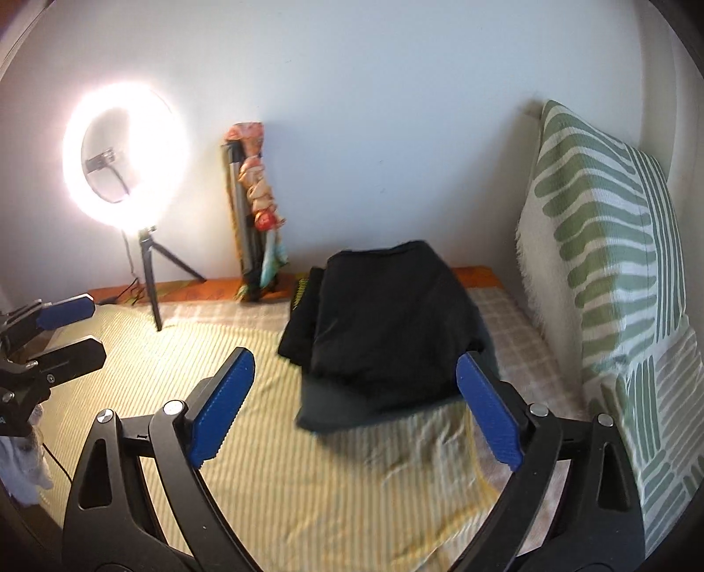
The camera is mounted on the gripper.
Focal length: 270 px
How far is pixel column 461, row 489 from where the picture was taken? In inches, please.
about 8.6 in
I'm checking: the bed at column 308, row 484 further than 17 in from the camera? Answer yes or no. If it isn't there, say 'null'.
no
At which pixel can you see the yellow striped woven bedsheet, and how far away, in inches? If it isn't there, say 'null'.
column 281, row 475, 9.6 in
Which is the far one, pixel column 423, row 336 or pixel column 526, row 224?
pixel column 526, row 224
